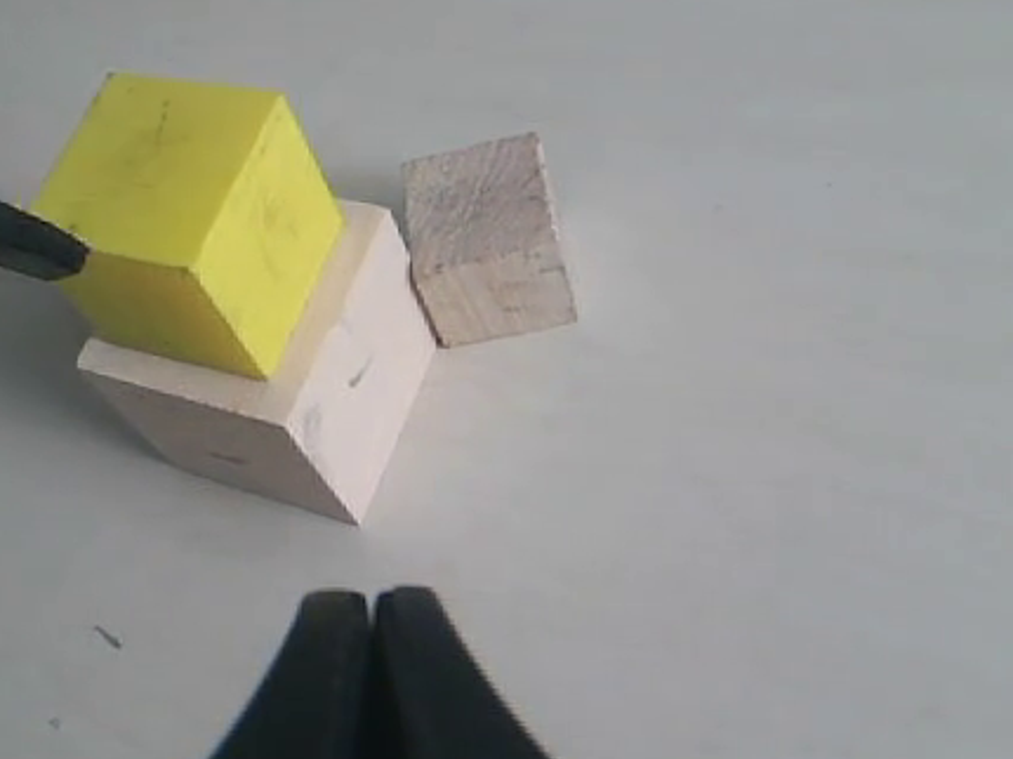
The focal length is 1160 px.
Prompt: Would the yellow cube at column 189, row 187 make it through a 10 centimeters-wide passage?
Options: No | Yes
Response: Yes

Prompt: Estimate how far the yellow cube at column 189, row 187 lies from the wood cube at column 305, row 439 in the physical scene.
Options: 8.6 centimeters | 20.7 centimeters | 5.5 centimeters | 13.3 centimeters
Response: 8.6 centimeters

